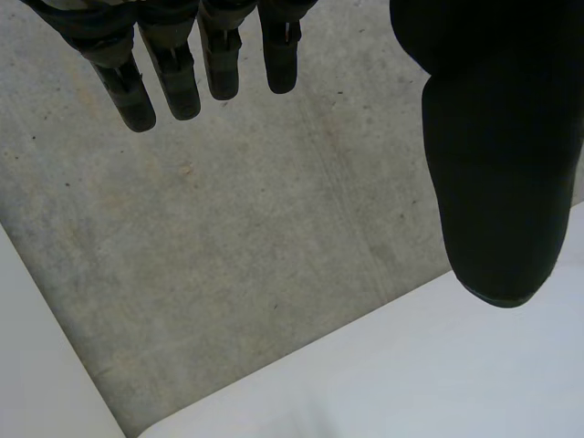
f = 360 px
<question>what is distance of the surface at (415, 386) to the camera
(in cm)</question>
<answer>50.9 centimetres</answer>
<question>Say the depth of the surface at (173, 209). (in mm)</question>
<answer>655 millimetres</answer>
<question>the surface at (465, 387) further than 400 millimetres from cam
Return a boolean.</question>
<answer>True</answer>
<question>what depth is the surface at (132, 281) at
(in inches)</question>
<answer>25.8 inches</answer>
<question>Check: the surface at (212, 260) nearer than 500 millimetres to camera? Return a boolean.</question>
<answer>False</answer>
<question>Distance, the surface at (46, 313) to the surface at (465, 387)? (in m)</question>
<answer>0.676 metres</answer>
